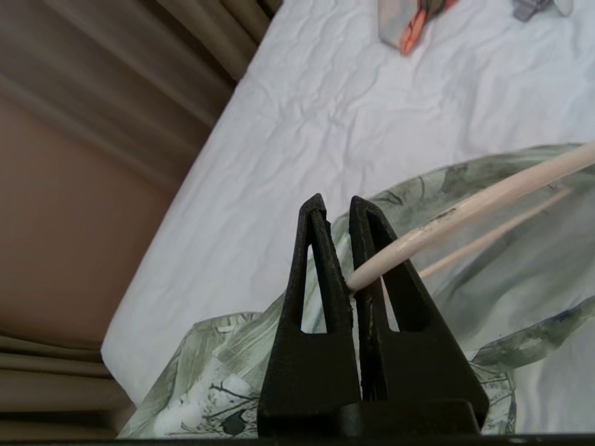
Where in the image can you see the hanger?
(502, 191)

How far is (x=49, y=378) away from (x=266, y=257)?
1081 millimetres

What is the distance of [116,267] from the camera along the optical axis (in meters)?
1.64

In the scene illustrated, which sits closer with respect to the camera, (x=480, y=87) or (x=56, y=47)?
(x=480, y=87)

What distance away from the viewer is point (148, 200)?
169.1 cm

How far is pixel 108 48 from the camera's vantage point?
1436mm

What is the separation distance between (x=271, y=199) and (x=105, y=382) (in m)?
1.16

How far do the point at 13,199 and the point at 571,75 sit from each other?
153.1cm

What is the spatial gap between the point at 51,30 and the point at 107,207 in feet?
2.04

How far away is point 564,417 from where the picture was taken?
371 millimetres

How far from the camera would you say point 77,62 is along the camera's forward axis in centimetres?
139.8

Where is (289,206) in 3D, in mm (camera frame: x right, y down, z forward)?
(-14, -29, 708)

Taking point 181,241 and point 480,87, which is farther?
point 181,241

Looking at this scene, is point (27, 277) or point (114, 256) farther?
point (114, 256)

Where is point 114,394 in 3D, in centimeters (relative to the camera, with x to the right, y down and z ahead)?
(-67.7, 63.9, 149.2)

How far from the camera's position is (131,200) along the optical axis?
163.2 cm

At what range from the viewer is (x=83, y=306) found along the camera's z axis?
156.6cm

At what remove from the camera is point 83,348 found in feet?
5.22
